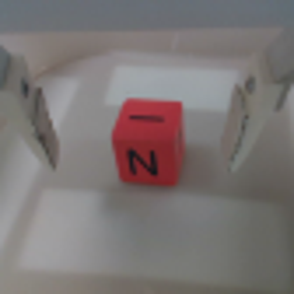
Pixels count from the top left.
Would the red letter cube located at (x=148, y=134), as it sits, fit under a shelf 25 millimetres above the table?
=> No
